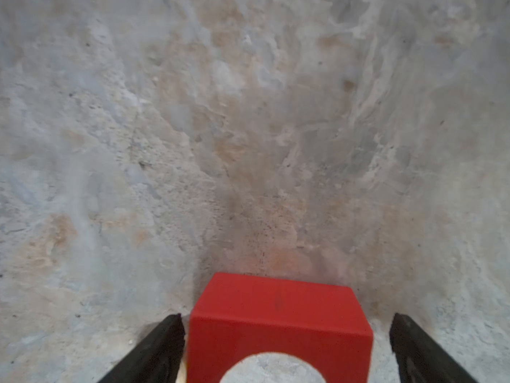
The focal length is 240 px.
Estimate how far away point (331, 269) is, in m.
0.107
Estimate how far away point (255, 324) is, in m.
0.080
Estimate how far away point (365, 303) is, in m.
0.109
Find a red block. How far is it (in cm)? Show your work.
Pixel: (253, 315)
Opposite edges: (188, 331), (371, 331)
Size in pixels = 371 − 188 = 183 px
Actual size ≈ 6.0 cm
Distance = focal length × actual size ÷ size in pixels = 240 × 6.0 ÷ 183 = 7.9 cm
